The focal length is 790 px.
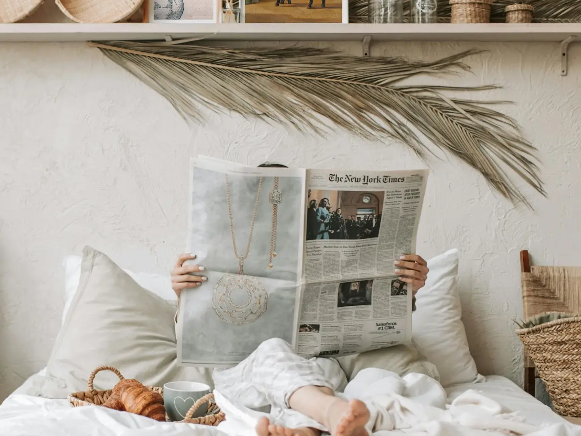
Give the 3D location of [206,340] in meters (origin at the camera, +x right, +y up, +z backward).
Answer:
(-0.19, -0.28, -1.79)

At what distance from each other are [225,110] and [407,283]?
877 mm

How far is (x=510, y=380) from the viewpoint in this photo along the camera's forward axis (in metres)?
2.32

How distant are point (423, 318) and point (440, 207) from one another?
15.3 inches

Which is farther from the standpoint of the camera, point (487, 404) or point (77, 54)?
point (77, 54)

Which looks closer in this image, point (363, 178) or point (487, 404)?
point (487, 404)

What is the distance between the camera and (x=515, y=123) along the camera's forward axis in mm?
2438

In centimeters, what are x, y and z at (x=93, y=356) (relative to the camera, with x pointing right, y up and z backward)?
(-50, -35, -198)

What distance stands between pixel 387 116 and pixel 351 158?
0.54ft

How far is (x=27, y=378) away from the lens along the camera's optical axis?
239cm

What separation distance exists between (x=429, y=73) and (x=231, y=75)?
60cm

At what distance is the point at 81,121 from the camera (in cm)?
242

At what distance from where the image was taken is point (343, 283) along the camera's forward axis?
181cm

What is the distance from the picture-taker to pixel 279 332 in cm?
179

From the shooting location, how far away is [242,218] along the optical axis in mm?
1740

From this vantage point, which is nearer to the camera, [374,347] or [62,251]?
[374,347]

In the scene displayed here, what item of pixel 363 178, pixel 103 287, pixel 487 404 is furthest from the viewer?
pixel 103 287

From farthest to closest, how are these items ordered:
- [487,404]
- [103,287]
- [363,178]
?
[103,287], [363,178], [487,404]

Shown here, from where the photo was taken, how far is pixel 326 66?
7.97ft

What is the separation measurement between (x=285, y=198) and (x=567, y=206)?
42.8 inches

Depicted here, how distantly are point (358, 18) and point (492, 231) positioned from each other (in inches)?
29.9

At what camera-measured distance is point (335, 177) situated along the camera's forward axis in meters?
1.75

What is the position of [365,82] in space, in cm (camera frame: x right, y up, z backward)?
(23, 41, -243)
